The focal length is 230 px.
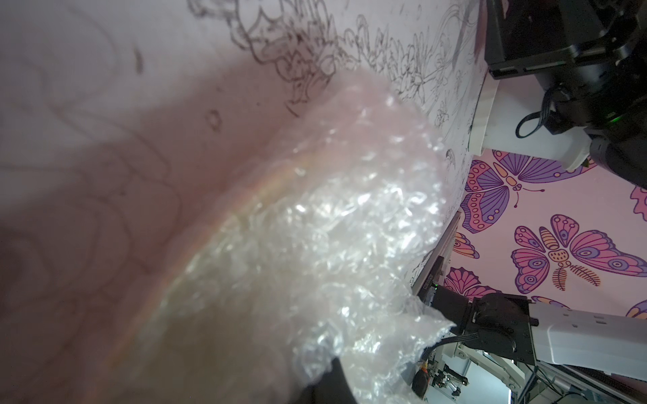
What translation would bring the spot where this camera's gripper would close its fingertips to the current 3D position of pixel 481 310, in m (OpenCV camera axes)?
(0.261, 0.114, 0.258)

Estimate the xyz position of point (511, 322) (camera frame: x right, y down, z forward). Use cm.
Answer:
(27.9, 16.5, 31.9)

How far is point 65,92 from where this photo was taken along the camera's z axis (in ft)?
0.111

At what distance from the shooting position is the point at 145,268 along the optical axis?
0.157 feet

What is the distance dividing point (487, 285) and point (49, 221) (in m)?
0.802

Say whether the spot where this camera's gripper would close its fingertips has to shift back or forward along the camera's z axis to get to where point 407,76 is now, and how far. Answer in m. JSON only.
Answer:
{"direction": "forward", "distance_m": 0.026}

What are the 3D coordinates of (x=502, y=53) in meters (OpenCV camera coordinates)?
(0.175, -0.127, 0.210)

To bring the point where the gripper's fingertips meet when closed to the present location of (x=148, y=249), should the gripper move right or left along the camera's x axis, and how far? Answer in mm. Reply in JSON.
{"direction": "left", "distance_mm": 35}

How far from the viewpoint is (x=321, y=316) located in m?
0.065

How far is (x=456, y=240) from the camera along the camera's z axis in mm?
632

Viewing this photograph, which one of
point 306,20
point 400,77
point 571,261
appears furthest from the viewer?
point 571,261

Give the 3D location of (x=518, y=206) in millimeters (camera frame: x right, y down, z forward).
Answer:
(477, 18, 528)

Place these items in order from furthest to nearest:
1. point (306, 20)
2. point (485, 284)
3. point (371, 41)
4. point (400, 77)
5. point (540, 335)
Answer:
point (485, 284) > point (540, 335) > point (400, 77) > point (371, 41) > point (306, 20)

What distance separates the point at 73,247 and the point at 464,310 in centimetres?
47.5

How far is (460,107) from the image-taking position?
0.773 ft

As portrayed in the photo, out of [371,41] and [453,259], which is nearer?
[371,41]

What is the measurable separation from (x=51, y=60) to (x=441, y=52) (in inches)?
7.28

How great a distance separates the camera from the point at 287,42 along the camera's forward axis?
2.37 inches

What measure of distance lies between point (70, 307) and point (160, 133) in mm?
33

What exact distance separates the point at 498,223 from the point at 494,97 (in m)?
0.349

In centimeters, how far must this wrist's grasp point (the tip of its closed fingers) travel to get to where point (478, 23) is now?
25.5

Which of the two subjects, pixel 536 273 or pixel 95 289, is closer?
pixel 95 289

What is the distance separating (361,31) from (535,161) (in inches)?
24.21

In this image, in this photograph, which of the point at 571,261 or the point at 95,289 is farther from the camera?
the point at 571,261

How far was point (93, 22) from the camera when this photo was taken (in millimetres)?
34

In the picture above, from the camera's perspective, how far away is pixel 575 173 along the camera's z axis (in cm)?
45.5

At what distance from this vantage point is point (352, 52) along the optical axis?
0.266 feet
